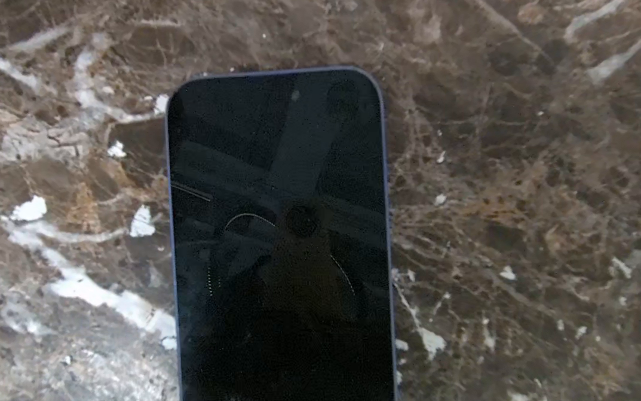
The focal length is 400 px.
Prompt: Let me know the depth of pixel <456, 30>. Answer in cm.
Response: Its depth is about 14.8 centimetres.

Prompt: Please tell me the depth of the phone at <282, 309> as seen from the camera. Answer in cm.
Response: 13.4 centimetres.

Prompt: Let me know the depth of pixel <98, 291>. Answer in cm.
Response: 13.1 centimetres.

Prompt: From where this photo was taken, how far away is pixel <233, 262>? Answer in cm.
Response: That's 13.4 centimetres.

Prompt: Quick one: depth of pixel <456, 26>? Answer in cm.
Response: Maybe 14.8 centimetres.

